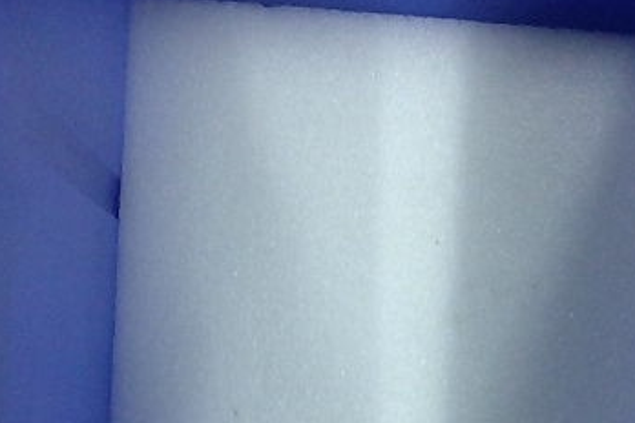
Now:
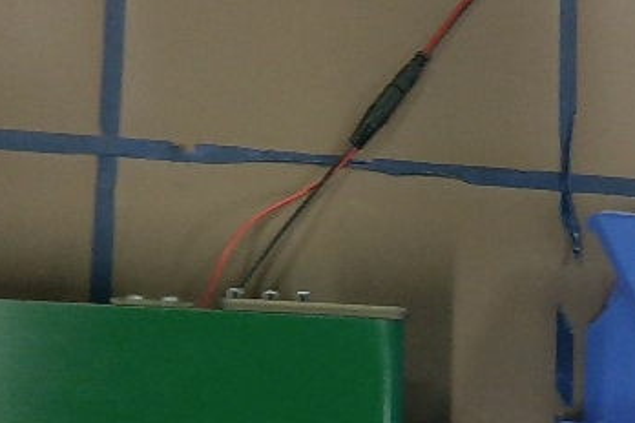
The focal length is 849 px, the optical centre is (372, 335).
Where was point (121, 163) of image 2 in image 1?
out of view
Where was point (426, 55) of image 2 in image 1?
out of view
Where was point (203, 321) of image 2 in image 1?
out of view
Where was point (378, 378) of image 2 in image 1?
out of view
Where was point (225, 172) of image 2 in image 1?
out of view
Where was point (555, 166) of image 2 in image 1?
out of view
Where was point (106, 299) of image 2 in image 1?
out of view
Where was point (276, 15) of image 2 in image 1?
out of view
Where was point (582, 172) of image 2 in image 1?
out of view
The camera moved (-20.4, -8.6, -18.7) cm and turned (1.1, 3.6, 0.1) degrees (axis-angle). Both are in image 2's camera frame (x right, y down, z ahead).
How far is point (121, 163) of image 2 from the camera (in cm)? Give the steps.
Match in image 1: out of view, so can't triangulate
Estimated depth ≈ 41.9 cm
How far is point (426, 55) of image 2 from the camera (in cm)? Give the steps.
Match in image 1: out of view, so can't triangulate
Estimated depth ≈ 44.1 cm
